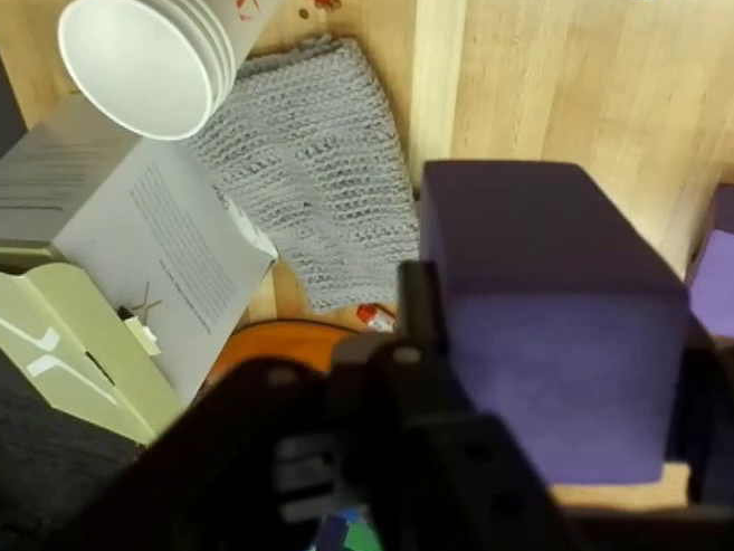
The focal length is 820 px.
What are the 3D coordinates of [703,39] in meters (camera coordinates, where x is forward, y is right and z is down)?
(0.376, 0.158, -0.111)

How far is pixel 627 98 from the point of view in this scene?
16.32 inches

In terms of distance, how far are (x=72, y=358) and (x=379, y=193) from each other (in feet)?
0.660

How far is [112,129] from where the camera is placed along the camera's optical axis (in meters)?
0.511

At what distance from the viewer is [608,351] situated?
12.9 cm

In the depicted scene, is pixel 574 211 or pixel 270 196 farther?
pixel 270 196

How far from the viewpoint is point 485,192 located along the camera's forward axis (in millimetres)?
174

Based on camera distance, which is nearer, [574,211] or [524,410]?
[524,410]

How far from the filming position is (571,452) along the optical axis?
13.6 cm

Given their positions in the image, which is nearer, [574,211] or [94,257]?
[574,211]

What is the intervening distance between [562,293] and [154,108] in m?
0.307

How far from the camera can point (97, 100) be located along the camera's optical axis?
1.315 ft

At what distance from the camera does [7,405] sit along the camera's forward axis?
3.348 metres

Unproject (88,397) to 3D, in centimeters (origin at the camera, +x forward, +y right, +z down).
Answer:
(51.9, -17.3, 7.5)

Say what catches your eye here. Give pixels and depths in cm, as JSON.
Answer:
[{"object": "purple block", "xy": [563, 395], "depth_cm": 13.2}]

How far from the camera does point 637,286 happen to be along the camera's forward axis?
12.8cm

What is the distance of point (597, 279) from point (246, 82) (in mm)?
384

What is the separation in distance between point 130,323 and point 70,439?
3.118 m
